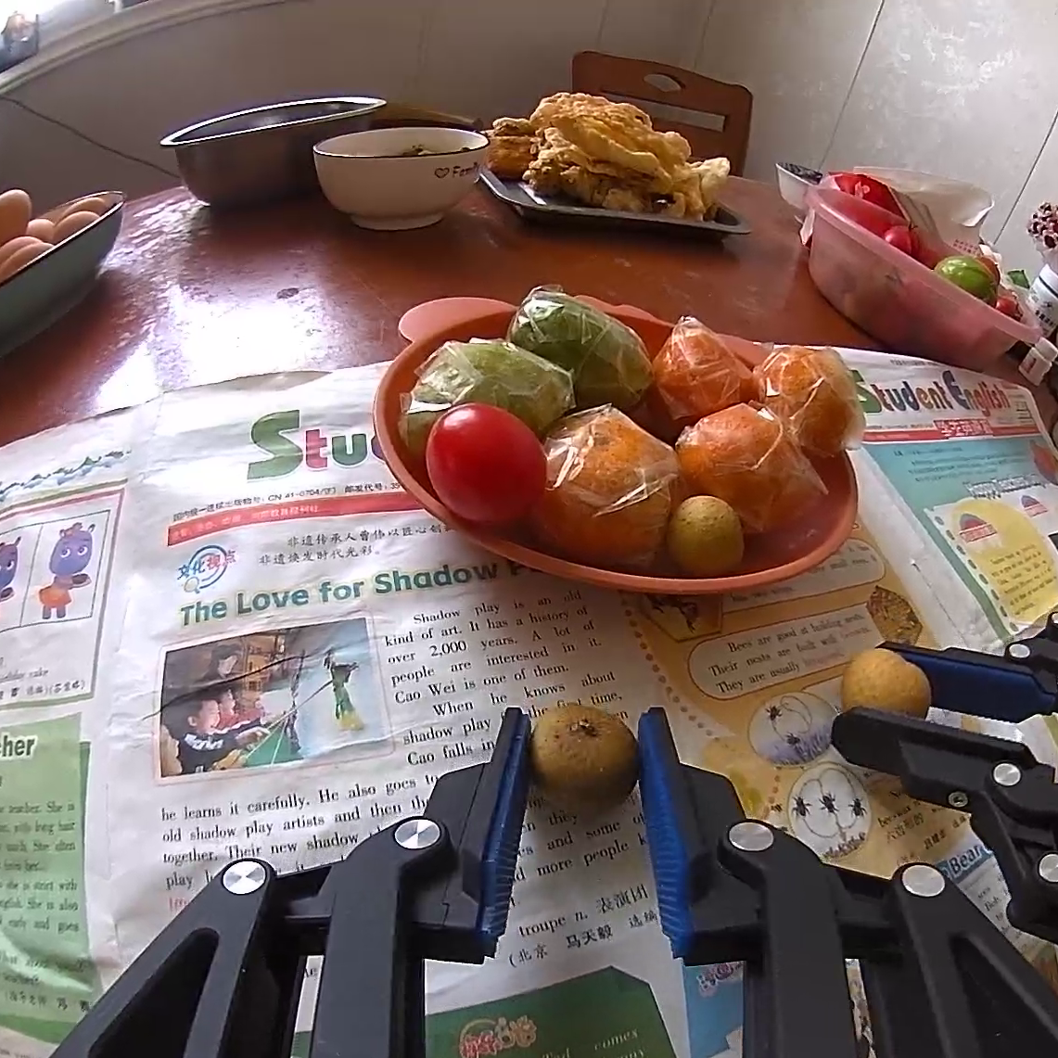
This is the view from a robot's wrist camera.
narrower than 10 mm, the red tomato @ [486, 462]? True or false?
false
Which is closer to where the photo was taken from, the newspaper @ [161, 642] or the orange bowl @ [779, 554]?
the newspaper
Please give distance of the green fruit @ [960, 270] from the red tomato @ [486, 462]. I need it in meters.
0.373 m
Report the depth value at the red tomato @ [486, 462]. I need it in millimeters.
123 mm
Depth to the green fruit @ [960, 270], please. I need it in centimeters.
28.0 cm
